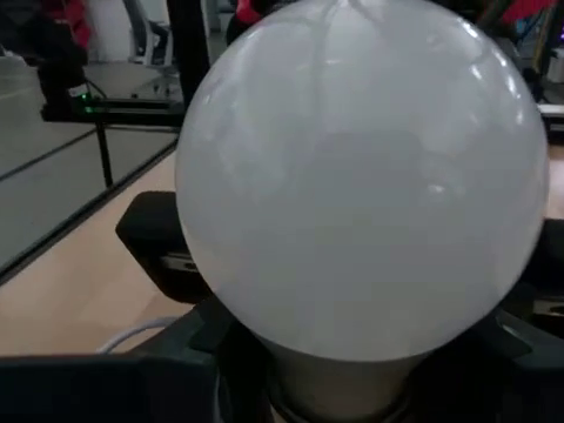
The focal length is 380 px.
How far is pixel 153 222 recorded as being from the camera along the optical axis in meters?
0.147

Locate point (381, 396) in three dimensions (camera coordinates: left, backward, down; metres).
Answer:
(-0.019, -0.072, 0.035)

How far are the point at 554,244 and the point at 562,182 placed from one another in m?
0.319

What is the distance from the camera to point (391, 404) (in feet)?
0.271

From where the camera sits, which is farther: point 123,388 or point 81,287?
point 81,287

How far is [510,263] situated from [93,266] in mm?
298

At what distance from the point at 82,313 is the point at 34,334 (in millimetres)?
28

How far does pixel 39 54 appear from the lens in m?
0.544

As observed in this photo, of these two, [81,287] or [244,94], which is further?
[81,287]

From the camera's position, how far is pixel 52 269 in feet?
0.962

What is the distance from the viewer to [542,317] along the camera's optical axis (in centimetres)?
12.2

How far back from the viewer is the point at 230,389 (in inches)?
2.65

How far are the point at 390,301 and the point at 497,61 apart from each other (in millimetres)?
38

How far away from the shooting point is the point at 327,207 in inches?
1.97

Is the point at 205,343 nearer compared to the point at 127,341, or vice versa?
the point at 205,343

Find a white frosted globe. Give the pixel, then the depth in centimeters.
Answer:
(361,176), 4.9 centimeters

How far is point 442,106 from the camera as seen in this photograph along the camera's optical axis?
1.98 inches

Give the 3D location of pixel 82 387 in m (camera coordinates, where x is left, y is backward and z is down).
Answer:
(0.019, -0.038, 0.017)
